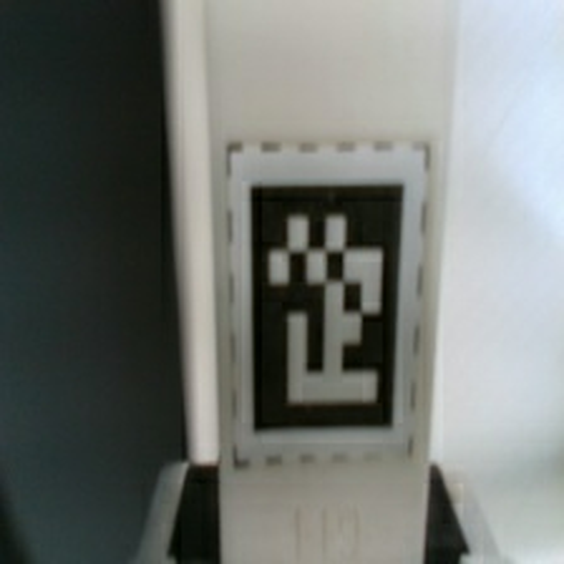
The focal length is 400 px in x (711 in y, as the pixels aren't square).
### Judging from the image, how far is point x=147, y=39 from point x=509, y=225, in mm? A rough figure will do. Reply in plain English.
The segment joining point x=147, y=39 and point x=509, y=225 has a length of 142 mm.

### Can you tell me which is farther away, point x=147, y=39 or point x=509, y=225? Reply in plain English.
Of point x=147, y=39 and point x=509, y=225, the one with the larger depth is point x=509, y=225.

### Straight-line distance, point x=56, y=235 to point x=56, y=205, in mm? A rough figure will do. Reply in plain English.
Measured in 3D, the distance from point x=56, y=235 to point x=56, y=205 is 6 mm.

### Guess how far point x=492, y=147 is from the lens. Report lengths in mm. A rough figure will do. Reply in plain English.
The distance from the camera to point x=492, y=147 comes out to 152 mm.

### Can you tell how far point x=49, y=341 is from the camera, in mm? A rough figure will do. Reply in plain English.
From the viewpoint of this photo, point x=49, y=341 is 154 mm away.

